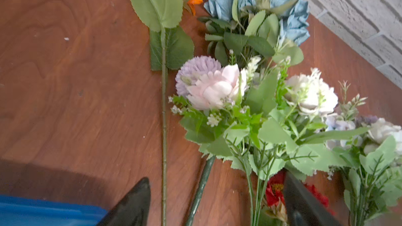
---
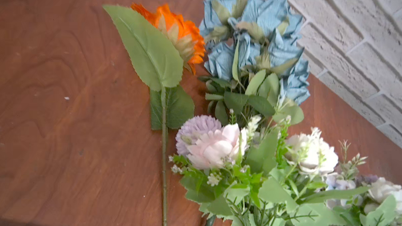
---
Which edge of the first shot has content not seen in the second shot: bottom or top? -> bottom
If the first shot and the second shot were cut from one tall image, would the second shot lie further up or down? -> up
